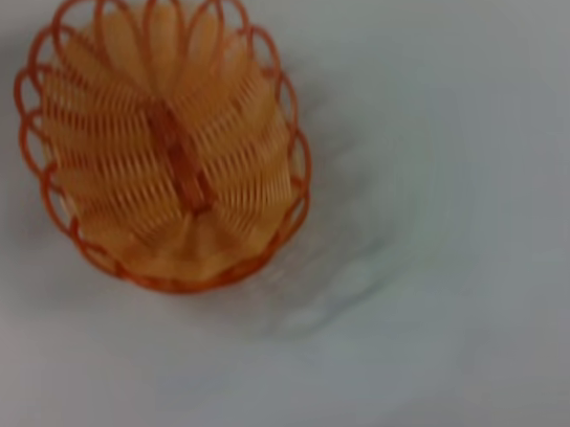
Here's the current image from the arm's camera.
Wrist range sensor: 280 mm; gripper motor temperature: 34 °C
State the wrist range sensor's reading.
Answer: The wrist range sensor reads 280 mm.
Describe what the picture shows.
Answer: A blurry view of an oval woven basket with a looped, reddish-orange rim, sitting on a plain pale grey surface.
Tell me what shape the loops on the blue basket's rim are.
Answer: The basket is orange-brown, not blue; its loops are rounded.
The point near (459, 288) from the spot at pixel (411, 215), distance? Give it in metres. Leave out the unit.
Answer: 0.043
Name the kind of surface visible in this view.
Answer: A plain, pale grey surface.
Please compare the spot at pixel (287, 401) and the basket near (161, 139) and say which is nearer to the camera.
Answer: spot at pixel (287, 401)
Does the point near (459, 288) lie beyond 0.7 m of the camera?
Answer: nope
